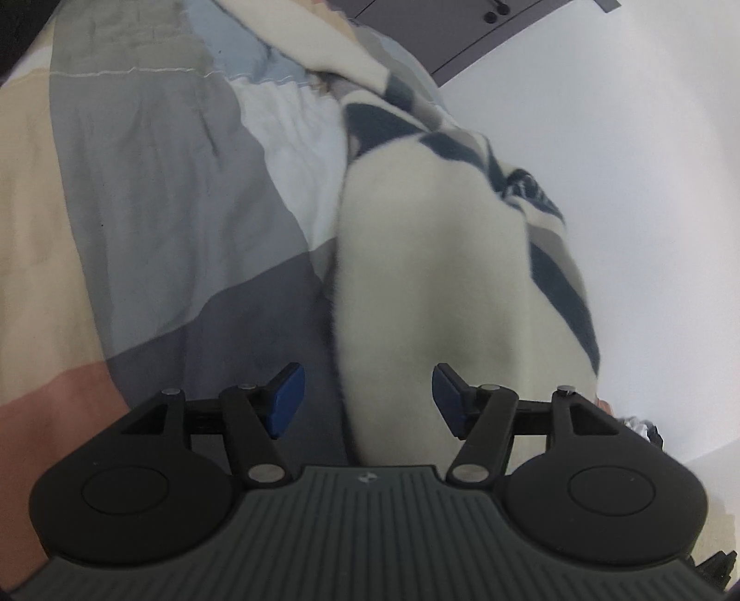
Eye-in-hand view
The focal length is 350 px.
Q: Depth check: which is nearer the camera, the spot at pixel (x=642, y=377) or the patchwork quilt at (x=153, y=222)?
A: The patchwork quilt at (x=153, y=222).
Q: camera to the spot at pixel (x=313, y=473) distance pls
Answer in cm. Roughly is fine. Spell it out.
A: Six centimetres.
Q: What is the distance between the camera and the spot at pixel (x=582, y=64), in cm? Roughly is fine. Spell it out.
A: Eighty-nine centimetres.
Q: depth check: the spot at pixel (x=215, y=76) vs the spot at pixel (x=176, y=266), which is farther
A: The spot at pixel (x=215, y=76).
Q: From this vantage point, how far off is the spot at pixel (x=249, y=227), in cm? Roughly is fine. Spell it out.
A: Twenty-six centimetres.
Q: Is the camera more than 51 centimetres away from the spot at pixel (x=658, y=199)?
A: Yes.
